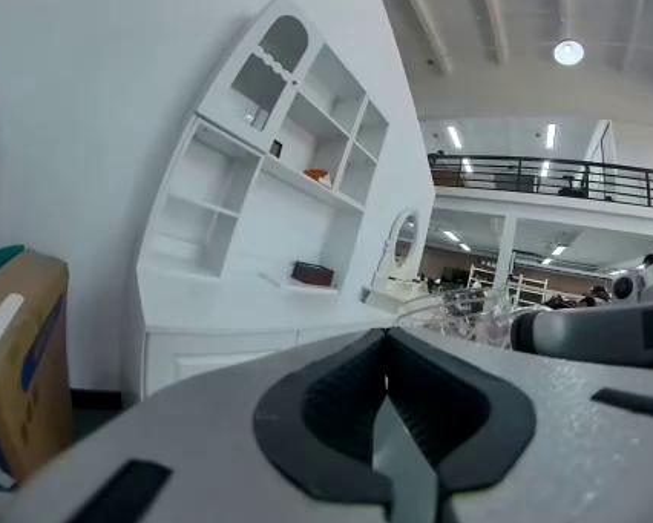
Who is nearer to the camera, the spot at (x=354, y=206) or the spot at (x=466, y=9)?
A) the spot at (x=466, y=9) B) the spot at (x=354, y=206)
B
If you stretched a string from the spot at (x=377, y=114) straight to the spot at (x=377, y=220), how long would it be?
A) 0.6 m B) 0.9 m
B
does the camera sit more than 2 m from the spot at (x=377, y=114)
A) Yes B) No
B
how far the spot at (x=281, y=135) from the spot at (x=365, y=272)
A) 1.3 m B) 2.0 m C) 3.3 m
A
Depth-wise, the spot at (x=365, y=272) or the spot at (x=313, y=68): which comes first?
A) the spot at (x=313, y=68) B) the spot at (x=365, y=272)
A
